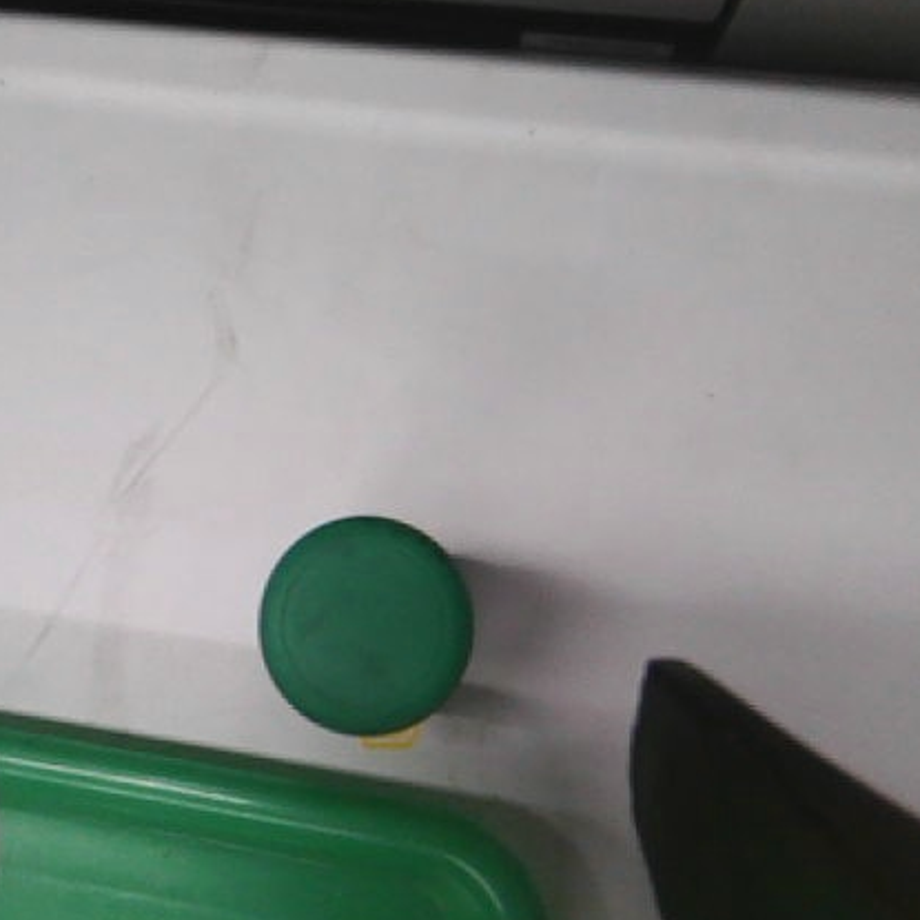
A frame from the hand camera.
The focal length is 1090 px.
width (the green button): 3.8 cm
